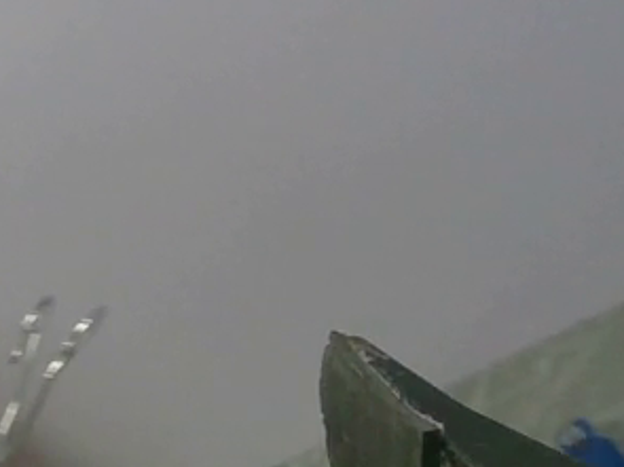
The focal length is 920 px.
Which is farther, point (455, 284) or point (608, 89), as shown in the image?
point (455, 284)

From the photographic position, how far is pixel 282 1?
25.94 inches

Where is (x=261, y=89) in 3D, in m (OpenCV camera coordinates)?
(-0.041, -0.108, 0.698)

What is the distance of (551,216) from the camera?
28.85 inches

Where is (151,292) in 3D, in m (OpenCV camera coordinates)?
(-0.146, 0.053, 0.815)

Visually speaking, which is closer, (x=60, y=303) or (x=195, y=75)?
(x=195, y=75)

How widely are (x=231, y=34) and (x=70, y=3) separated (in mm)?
124

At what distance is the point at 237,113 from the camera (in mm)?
710

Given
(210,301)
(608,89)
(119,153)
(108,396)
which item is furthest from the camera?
(108,396)

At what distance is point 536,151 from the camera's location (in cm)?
70.4

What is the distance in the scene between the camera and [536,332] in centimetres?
79.3

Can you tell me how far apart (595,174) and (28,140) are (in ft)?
1.439

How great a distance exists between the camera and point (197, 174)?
0.743 meters

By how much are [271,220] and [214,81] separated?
0.422 ft

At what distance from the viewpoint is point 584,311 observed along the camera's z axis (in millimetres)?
776

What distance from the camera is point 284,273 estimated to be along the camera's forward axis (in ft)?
2.582

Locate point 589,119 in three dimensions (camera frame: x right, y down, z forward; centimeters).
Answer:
(18.9, -8.0, 68.7)

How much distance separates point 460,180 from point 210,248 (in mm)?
211

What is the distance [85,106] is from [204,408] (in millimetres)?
327

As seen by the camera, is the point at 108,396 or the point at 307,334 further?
the point at 108,396

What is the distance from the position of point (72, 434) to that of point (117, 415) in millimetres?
65

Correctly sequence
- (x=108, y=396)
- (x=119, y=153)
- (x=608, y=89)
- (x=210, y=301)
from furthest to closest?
1. (x=108, y=396)
2. (x=210, y=301)
3. (x=119, y=153)
4. (x=608, y=89)

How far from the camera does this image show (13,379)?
0.899 metres
